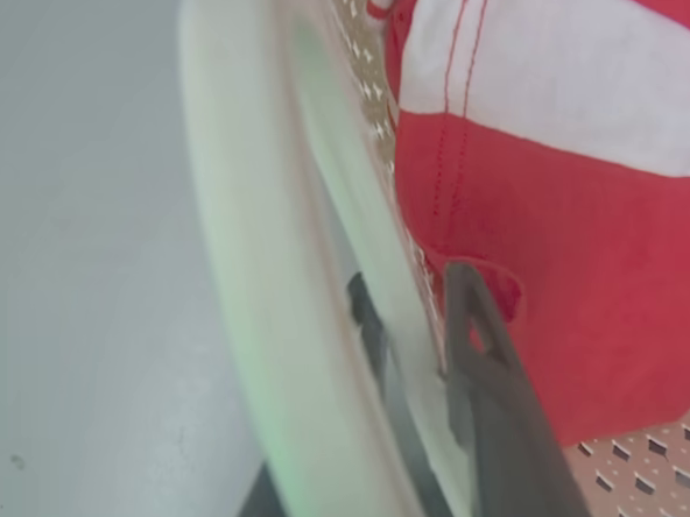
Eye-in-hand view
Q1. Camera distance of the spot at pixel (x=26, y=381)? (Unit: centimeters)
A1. 30.0

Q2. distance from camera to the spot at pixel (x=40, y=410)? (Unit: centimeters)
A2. 30.0

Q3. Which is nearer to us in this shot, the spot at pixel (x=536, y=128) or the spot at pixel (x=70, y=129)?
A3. spot at pixel (x=536, y=128)

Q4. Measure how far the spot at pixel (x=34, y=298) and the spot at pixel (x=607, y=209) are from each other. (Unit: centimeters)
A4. 26.5

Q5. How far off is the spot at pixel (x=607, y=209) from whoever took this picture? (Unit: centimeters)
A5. 13.9

